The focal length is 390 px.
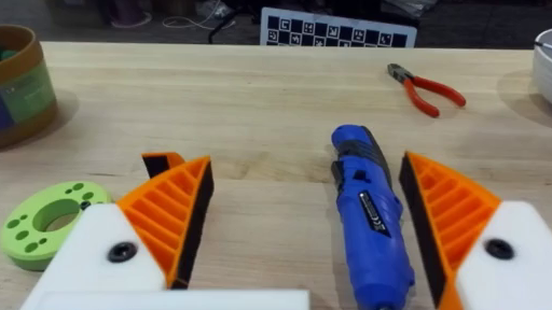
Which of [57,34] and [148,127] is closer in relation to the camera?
[148,127]

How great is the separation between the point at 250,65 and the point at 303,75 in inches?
3.44

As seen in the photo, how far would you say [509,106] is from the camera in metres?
0.488

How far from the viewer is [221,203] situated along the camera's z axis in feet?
1.271

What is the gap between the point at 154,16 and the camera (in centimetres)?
316.3

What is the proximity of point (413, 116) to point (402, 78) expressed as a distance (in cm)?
8.2

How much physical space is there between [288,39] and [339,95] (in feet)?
3.772

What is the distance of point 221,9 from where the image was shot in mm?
3210

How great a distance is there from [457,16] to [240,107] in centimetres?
288.2

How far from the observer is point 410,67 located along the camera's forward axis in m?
0.573

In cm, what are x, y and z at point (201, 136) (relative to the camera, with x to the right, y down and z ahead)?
(-8.8, -2.3, 47.1)

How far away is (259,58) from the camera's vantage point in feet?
2.014

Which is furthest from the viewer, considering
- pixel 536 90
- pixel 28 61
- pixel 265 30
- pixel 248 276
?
pixel 265 30

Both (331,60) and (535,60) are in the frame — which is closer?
(535,60)

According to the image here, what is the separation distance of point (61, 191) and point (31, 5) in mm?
3778

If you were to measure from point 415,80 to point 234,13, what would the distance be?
8.510 feet

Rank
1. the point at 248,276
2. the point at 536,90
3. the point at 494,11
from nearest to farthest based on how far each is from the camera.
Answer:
the point at 248,276
the point at 536,90
the point at 494,11

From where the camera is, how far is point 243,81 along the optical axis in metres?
0.564

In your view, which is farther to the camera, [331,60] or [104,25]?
[104,25]

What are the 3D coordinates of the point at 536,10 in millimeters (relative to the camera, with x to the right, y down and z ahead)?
(2004, -1118, 2878)

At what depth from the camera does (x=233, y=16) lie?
2.929m

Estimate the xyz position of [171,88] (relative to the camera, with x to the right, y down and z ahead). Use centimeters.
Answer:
(-14.4, -9.3, 55.7)

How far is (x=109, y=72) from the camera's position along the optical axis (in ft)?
1.969
